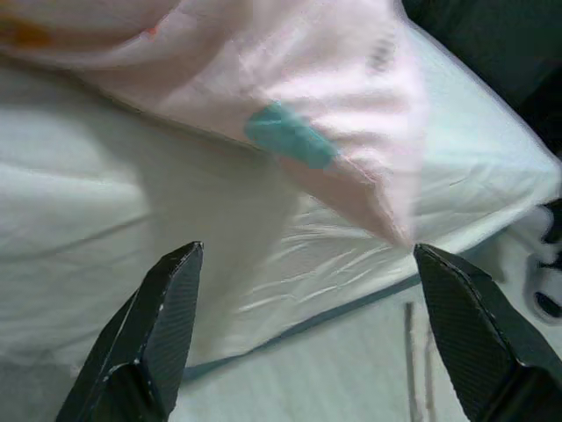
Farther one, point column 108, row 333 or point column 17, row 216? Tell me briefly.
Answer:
Point column 17, row 216 is further away.
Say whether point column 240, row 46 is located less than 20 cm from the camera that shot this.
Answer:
Yes.
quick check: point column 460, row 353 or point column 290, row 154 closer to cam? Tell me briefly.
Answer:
Point column 460, row 353.
